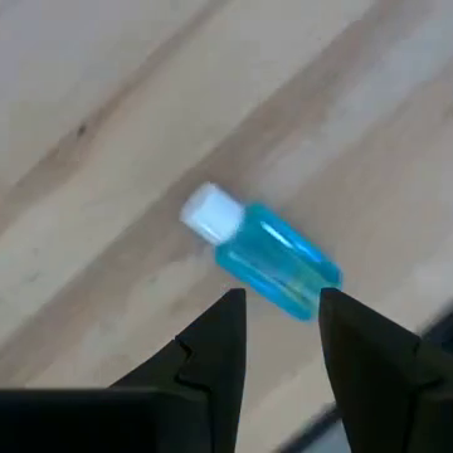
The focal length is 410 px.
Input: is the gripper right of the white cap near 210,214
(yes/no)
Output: Yes
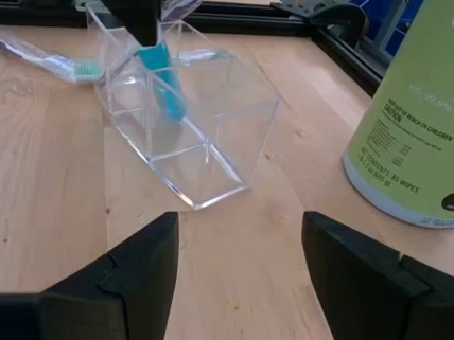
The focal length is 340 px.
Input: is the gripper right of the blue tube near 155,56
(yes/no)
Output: Yes
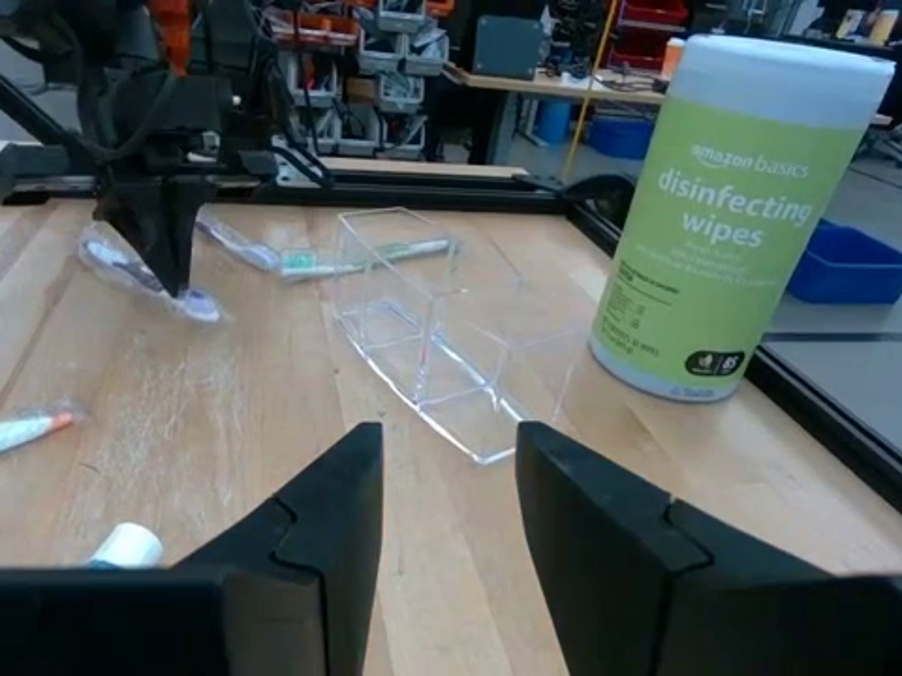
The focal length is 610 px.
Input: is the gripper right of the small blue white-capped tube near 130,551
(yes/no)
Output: Yes
